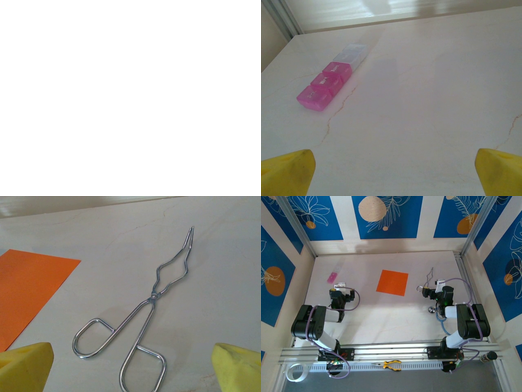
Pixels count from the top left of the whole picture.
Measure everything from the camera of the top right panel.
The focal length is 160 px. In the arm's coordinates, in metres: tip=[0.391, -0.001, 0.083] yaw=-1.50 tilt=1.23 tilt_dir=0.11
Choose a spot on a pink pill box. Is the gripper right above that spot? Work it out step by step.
Pink pill box: at (330, 81)
Where the gripper would land: (403, 192)
Offset right in the picture ~ -0.099 m
Offset up in the picture ~ 0.144 m
Picture right, in the arm's axes = (cos(yaw), sin(yaw)) = (cos(-1.50), sin(-1.50)) = (0.071, -0.997)
Picture up, in the arm's axes = (-sin(yaw), cos(yaw)) = (0.997, 0.071)
Move = offset right * picture right + offset up * picture up = -0.099 * (0.071, -0.997) + 0.144 * (0.997, 0.071) = (0.137, 0.109) m
Goal = tip + move = (0.391, -0.001) + (0.137, 0.109) = (0.528, 0.108) m
Length of the move = sqrt(0.137**2 + 0.109**2) = 0.175 m
Lined up (within 0.02 m)? 0.175 >= 0.02, so no
